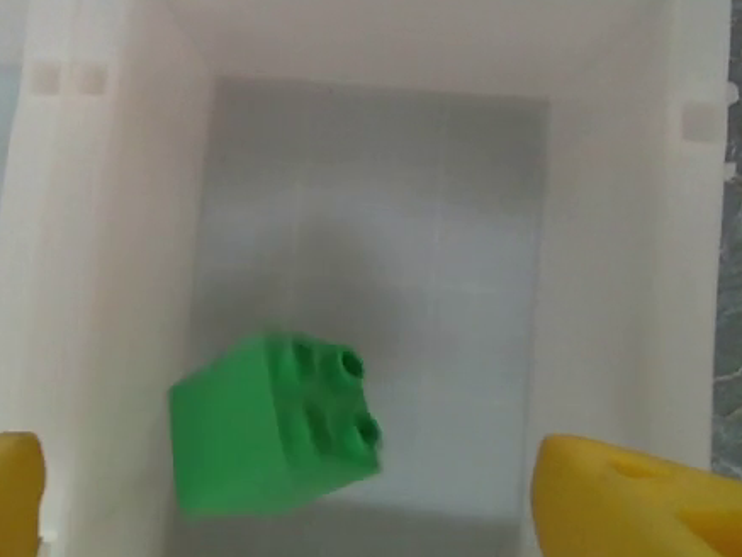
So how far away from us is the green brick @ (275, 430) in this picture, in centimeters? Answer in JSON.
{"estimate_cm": 14.5}
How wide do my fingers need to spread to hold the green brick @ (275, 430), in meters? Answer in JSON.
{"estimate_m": 0.050}
